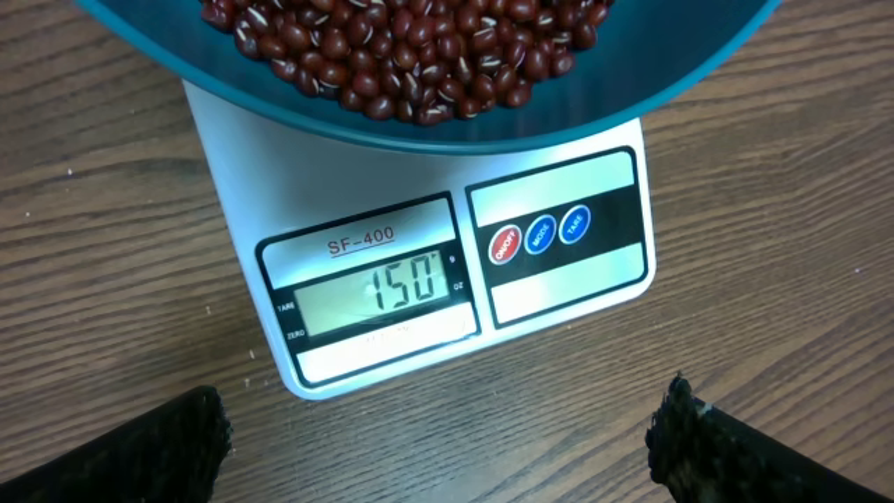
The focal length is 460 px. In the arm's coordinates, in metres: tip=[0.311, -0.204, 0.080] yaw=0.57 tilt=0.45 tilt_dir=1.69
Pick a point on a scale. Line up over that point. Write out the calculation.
Scale: pixel (421, 351)
Going straight down, the gripper lands at: (404, 333)
Offset right in the picture ≈ 0.007 m
Offset up in the picture ≈ -0.007 m
Picture right, in the arm's axes = (cos(yaw), sin(yaw)) = (cos(0.57), sin(0.57)) = (0.842, 0.540)
Picture up, in the arm's axes = (-sin(yaw), cos(yaw)) = (-0.540, 0.842)
Move = offset right × picture right + offset up × picture up = 0.007 × (0.842, 0.540) + (-0.007) × (-0.540, 0.842) = (0.010, -0.002) m
New position = tip + move = (0.311, -0.204) + (0.010, -0.002) = (0.321, -0.206) m
Distance to move = √(0.010² + (-0.002)²) = 0.010 m
Lined up before the move (within 0.02 m)? 0.010 < 0.02, so yes
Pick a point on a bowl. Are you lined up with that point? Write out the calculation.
Bowl: pixel (671, 70)
Going straight down, the gripper lands at: (404, 333)
Offset right in the picture ≈ 0.048 m
Offset up in the picture ≈ 0.074 m
Picture right, in the arm's axes = (cos(yaw), sin(yaw)) = (cos(0.57), sin(0.57)) = (0.842, 0.540)
Picture up, in the arm's axes = (-sin(yaw), cos(yaw)) = (-0.540, 0.842)
Move = offset right × picture right + offset up × picture up = 0.048 × (0.842, 0.540) + 0.074 × (-0.540, 0.842) = (0.000, 0.088) m
New position = tip + move = (0.311, -0.204) + (0.000, 0.088) = (0.311, -0.116) m
Distance to move = √(0.000² + 0.088²) = 0.088 m
Lined up (within 0.02 m)? 0.088 ≥ 0.02, so no
